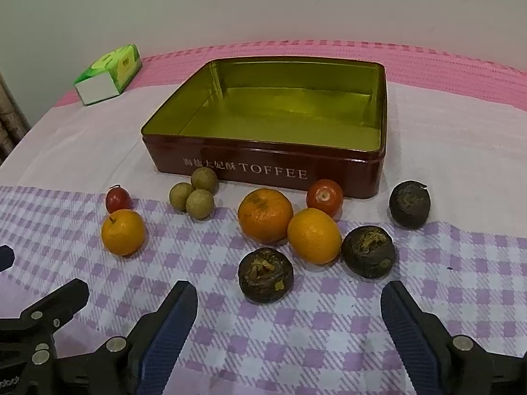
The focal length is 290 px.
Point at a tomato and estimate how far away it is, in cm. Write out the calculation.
Location: (325, 194)
Opposite edges: (309, 189), (342, 202)
Apparent size = √((342 − 309)² + (202 − 189)²) = 35 px
Physical size ≈ 2.7 cm
Depth = focal length × physical size ÷ apparent size = 290 × 2.7 ÷ 35 = 22.4 cm
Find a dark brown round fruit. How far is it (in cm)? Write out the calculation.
Location: (370, 254)
Opposite edges: (369, 225), (369, 278)
Apparent size = 278 − 225 = 53 px
Physical size ≈ 3.7 cm
Depth = focal length × physical size ÷ apparent size = 290 × 3.7 ÷ 53 = 20.2 cm
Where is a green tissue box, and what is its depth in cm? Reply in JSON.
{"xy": [103, 82], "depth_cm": 42.5}
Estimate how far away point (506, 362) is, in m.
0.061
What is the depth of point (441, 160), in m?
0.268
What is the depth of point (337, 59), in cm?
32.0
